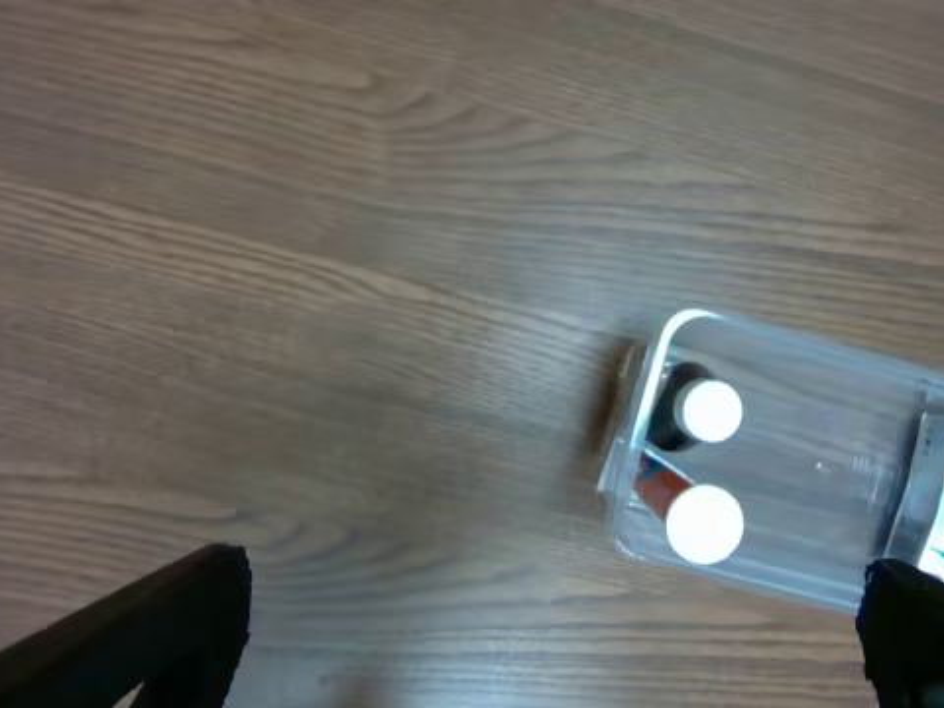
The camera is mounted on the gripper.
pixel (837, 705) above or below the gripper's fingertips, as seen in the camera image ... below
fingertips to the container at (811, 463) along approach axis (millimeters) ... 287
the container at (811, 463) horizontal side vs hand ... right
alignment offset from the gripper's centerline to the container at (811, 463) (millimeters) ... right by 175 / down by 184
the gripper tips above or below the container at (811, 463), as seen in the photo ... below
